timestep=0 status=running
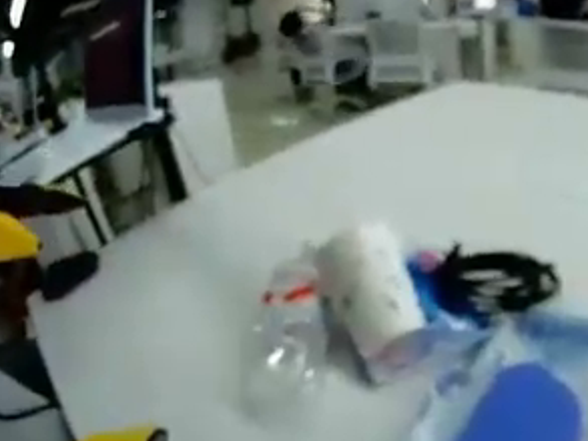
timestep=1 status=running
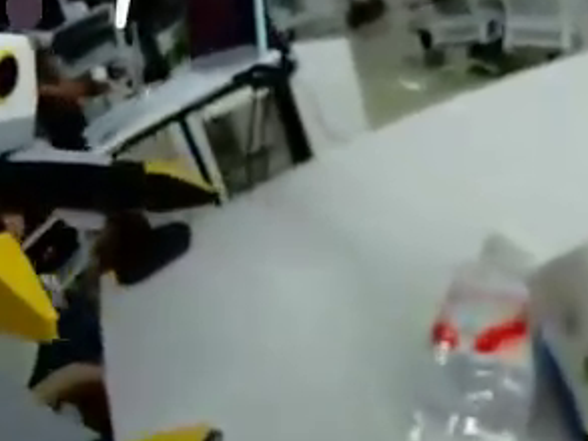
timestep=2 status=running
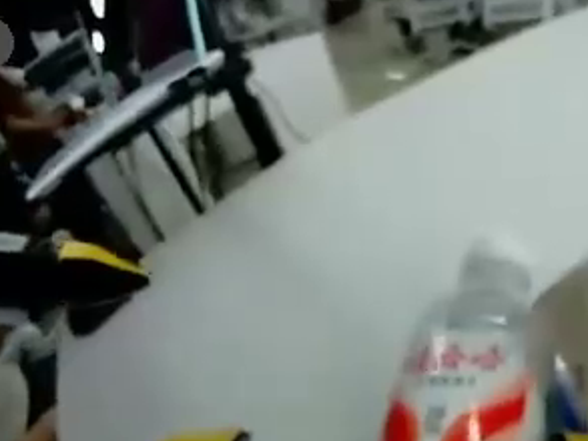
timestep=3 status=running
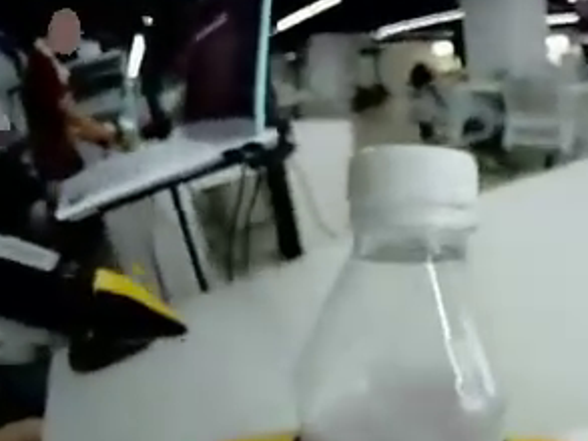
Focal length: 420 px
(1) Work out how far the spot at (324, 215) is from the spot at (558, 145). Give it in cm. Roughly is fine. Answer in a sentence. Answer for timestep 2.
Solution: The direct distance between the spot at (324, 215) and the spot at (558, 145) works out to 20 centimeters.
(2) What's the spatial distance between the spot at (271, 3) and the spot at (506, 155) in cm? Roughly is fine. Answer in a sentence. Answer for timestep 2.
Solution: The actual distance between the spot at (271, 3) and the spot at (506, 155) is close to 559 centimeters.
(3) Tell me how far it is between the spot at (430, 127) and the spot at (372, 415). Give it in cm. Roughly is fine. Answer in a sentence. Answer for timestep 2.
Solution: Measured point to point, the spot at (430, 127) and the spot at (372, 415) are 32 centimeters apart.
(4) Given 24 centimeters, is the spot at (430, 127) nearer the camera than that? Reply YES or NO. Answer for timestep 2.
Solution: NO
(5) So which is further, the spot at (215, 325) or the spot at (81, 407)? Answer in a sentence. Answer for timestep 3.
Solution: Of the two, the spot at (215, 325) and the spot at (81, 407), the farther is the spot at (215, 325).
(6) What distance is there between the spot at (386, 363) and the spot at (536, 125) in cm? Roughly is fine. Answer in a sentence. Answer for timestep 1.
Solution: The direct distance between the spot at (386, 363) and the spot at (536, 125) works out to 39 centimeters.
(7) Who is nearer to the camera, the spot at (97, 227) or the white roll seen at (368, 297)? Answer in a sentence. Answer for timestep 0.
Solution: For the spot at (97, 227) versus the white roll seen at (368, 297), closer to the camera is the white roll seen at (368, 297).
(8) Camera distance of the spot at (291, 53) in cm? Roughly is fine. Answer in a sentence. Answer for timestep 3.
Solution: The distance from the camera to the spot at (291, 53) is 550 centimeters.
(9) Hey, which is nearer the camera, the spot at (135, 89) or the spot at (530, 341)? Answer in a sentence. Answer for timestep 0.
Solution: Between the spot at (135, 89) and the spot at (530, 341), the lens is nearest to the spot at (530, 341).
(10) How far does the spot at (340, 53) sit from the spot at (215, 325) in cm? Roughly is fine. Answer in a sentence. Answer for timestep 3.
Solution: The direct distance between the spot at (215, 325) and the spot at (340, 53) works out to 549 centimeters.
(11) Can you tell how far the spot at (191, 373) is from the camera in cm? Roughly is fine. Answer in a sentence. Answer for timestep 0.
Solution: The camera sees the spot at (191, 373) at a depth of 35 centimeters.
